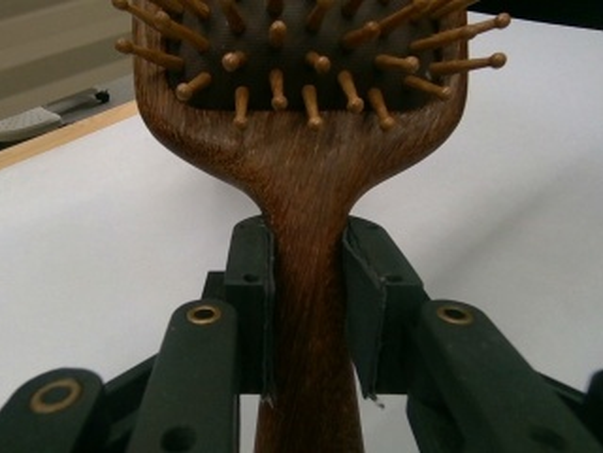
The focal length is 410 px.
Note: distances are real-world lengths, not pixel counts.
The vector from the spot at pixel (x=287, y=51) to the spot at pixel (x=36, y=370) has a length of 21 cm.
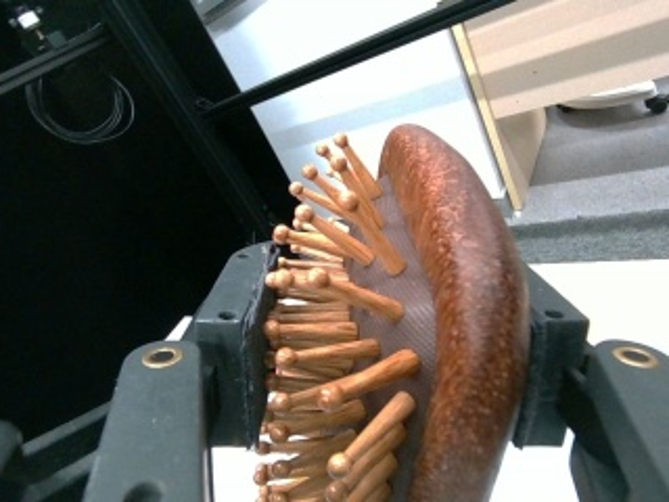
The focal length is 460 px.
The vector from the spot at pixel (x=634, y=321) to the spot at pixel (x=667, y=218) has a length of 109 cm.
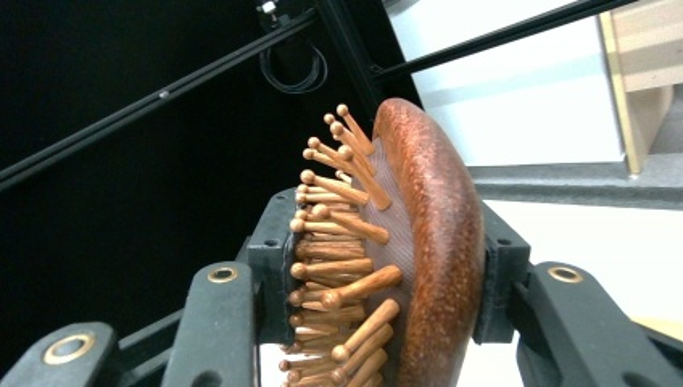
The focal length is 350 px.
The vector from the spot at pixel (x=239, y=297) to the spot at pixel (x=530, y=162) has a length of 163 cm.
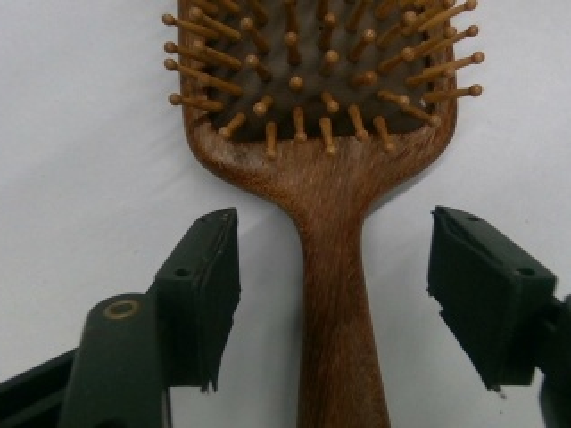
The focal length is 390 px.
The vector from the spot at pixel (x=316, y=168) to the spot at pixel (x=272, y=373) has a length of 7 cm.
